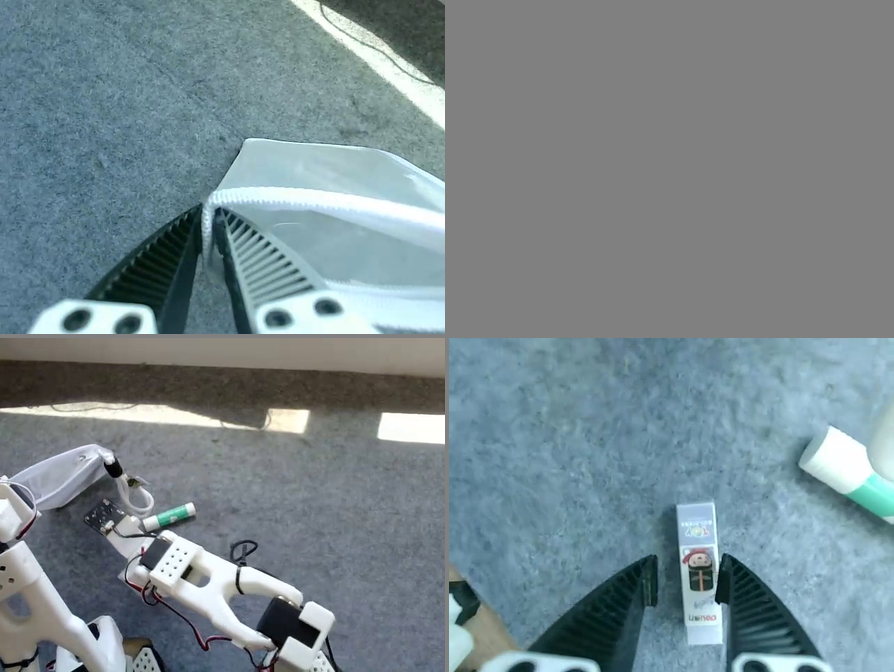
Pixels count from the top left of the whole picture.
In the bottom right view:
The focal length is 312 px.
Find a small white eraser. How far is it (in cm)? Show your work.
Position in the image: (698, 537)
Edges: (695, 503), (706, 644)
Apparent size = sqrt((706 - 695)**2 + (644 - 503)**2) = 141 px
Physical size ~ 6.1 cm
Depth = focal length * physical size / apparent size = 312 * 6.1 / 141 = 13.5 cm
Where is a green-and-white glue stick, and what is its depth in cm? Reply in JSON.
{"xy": [847, 471], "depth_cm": 12.6}
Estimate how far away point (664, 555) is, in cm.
14.9
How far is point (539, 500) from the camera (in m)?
0.15
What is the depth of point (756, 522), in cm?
14.6
